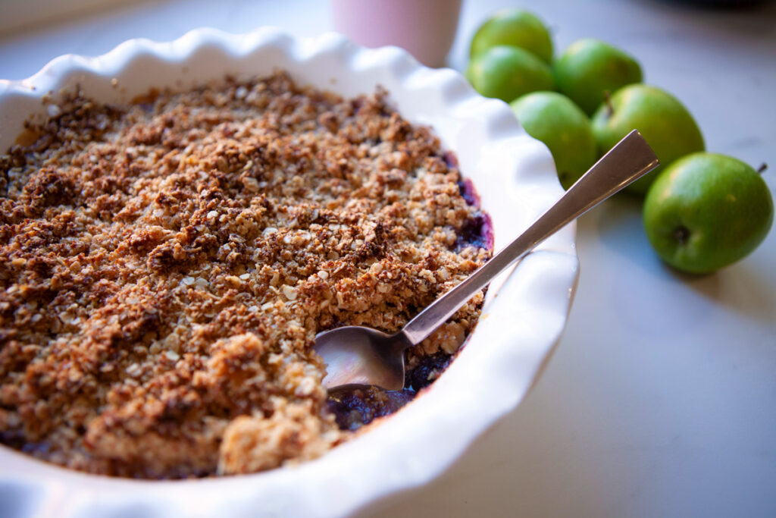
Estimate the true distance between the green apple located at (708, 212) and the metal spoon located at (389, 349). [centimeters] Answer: Approx. 18.4 centimetres.
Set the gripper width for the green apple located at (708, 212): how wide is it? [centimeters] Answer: Approx. 6.5 centimetres.
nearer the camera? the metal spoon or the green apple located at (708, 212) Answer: The metal spoon.
